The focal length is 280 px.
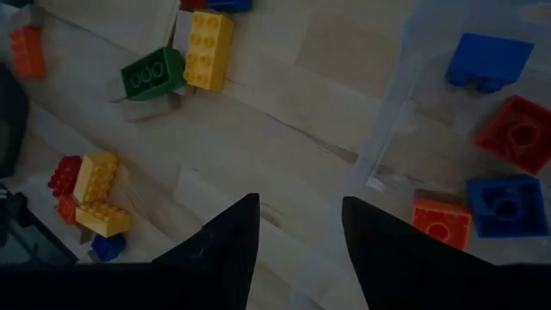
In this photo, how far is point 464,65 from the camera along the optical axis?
150 mm

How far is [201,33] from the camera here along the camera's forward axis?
246 mm

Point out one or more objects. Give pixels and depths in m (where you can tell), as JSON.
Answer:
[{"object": "clear bin", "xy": [405, 78]}, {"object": "green brick", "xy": [153, 74], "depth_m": 0.257}, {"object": "yellow brick", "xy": [208, 37], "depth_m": 0.241}]

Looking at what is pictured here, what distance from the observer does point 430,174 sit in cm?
19.6

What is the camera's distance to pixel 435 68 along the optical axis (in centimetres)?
18.7

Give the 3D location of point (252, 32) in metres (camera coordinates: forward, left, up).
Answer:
(0.245, 0.022, 0.109)

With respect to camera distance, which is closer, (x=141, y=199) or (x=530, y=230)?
(x=530, y=230)

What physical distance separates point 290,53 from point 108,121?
0.261 m

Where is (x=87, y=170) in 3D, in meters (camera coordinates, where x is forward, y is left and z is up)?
(0.335, 0.230, -0.018)

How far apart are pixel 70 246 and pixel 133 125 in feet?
0.857

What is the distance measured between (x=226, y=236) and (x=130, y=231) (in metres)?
0.352

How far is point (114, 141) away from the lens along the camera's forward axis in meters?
0.353

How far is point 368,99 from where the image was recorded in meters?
0.209

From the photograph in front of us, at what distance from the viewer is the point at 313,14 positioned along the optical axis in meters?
0.219

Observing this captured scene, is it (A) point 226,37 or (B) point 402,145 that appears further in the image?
(A) point 226,37

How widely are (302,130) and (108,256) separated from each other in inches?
12.02

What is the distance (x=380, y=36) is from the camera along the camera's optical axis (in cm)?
20.0

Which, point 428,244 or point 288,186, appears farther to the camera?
point 288,186
